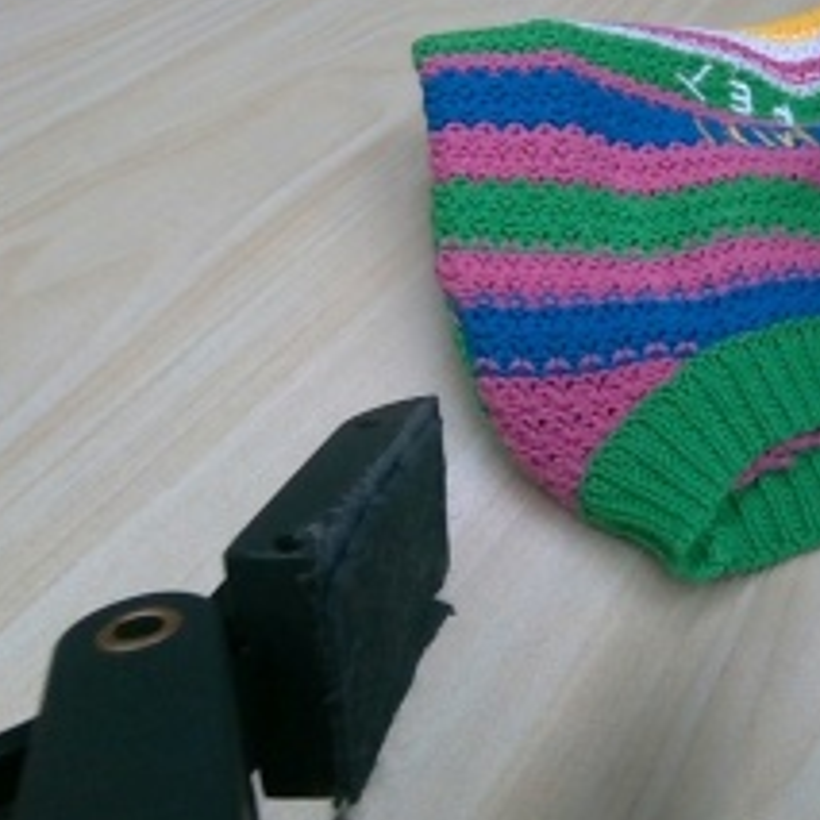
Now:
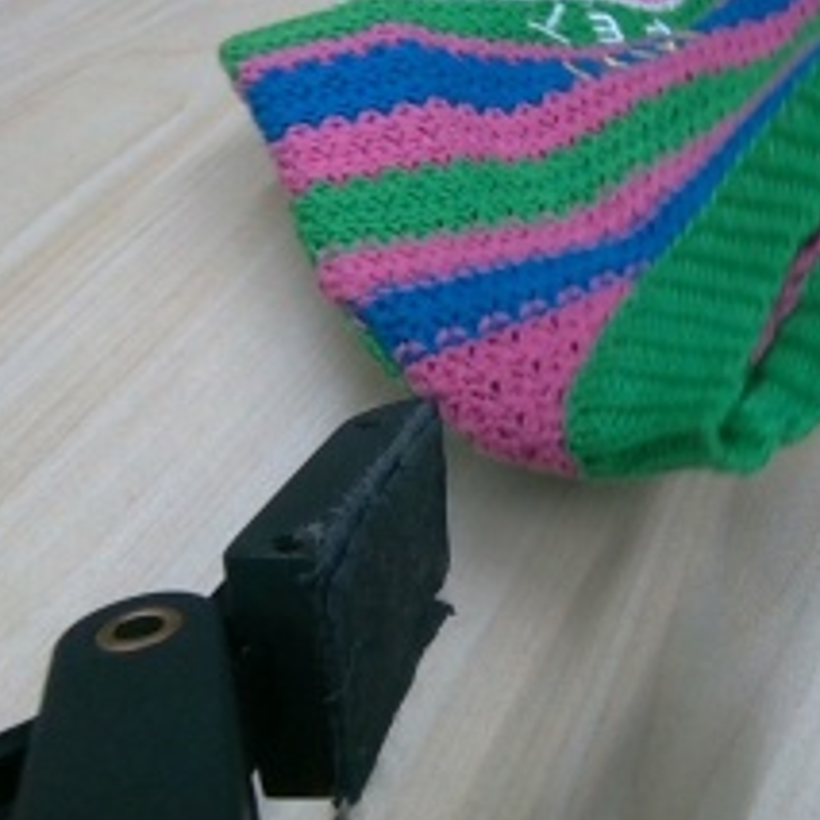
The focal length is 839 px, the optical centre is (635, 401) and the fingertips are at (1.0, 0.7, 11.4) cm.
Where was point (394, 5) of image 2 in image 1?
[564, 34]
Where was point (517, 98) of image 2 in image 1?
[646, 137]
